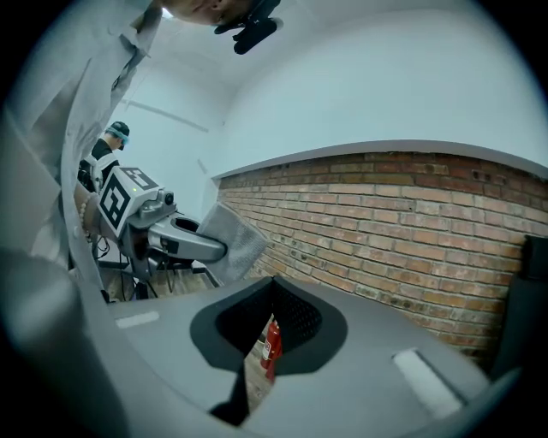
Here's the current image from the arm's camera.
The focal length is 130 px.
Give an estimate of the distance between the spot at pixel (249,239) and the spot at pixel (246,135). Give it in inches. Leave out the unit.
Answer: 51.0
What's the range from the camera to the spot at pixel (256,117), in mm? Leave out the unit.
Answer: 1068
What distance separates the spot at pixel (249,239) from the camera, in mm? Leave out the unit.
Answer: 163
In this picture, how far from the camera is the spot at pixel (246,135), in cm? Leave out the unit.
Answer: 113.5
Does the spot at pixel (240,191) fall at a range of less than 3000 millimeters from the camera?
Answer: yes
